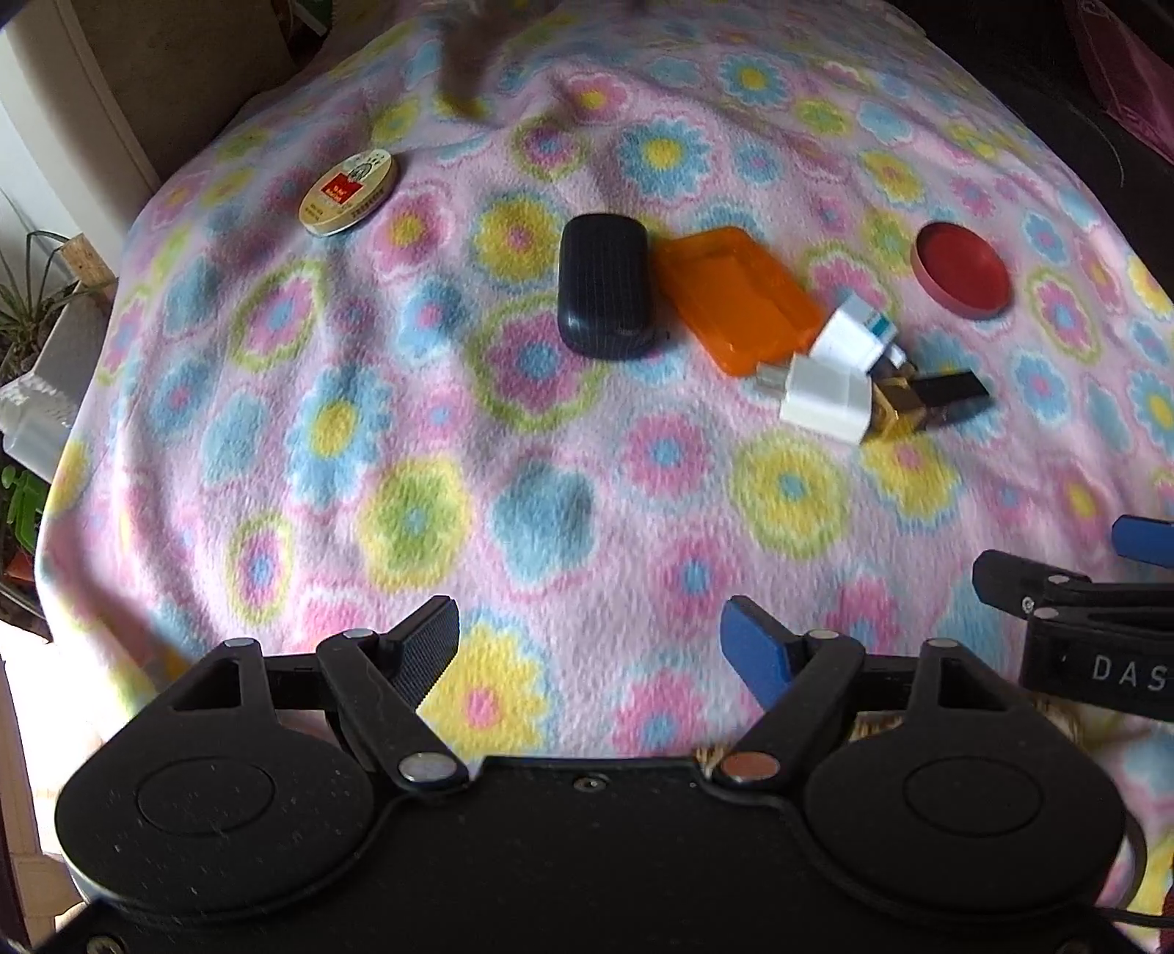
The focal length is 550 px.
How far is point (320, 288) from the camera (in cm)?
27.5
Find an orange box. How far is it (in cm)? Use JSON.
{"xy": [737, 297], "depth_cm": 25.0}
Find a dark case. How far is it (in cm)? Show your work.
Pixel: (605, 285)
Opposite edges: (558, 286), (652, 286)
Size in pixels = 652 - 558 = 94 px
Real size ≈ 4.6 cm
Depth = focal length × real size / size in pixels = 550 × 4.6 / 94 = 26.9 cm
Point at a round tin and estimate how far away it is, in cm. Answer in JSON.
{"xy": [348, 194], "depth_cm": 29.1}
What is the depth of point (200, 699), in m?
0.07
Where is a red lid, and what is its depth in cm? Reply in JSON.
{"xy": [962, 268], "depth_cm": 28.1}
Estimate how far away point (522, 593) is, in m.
0.20
